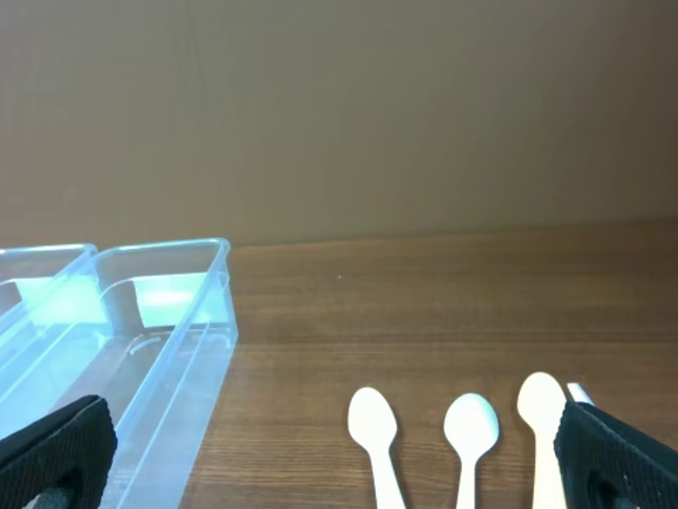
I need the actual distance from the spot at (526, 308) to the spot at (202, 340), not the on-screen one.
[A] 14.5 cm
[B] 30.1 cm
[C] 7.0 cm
[B]

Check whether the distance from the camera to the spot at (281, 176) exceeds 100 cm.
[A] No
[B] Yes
[A]

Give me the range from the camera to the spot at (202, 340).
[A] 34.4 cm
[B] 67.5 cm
[A]

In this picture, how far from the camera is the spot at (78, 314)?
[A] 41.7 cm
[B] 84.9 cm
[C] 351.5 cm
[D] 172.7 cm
[A]

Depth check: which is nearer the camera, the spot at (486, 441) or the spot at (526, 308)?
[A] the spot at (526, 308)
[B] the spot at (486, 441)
[B]

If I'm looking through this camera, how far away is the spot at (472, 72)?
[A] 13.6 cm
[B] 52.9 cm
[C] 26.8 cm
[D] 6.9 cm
[B]

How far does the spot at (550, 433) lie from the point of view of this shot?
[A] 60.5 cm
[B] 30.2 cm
[B]

